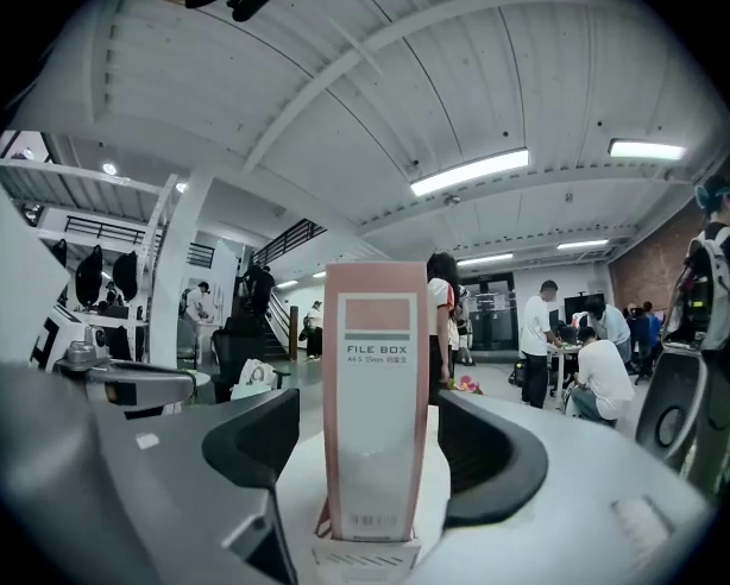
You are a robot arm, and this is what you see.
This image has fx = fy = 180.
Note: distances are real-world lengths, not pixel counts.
(1) I'm wondering how far point (278, 157) is from point (479, 236).
Solution: 3.69 m.
(2) Which is nearest the camera out of point (479, 236) and point (313, 186)?
Solution: Point (313, 186).
(3) Could you check if point (344, 257) is closer to the camera than 8 m?
Solution: Yes.
(4) the depth at point (477, 339)?
Solution: 4.60 m.
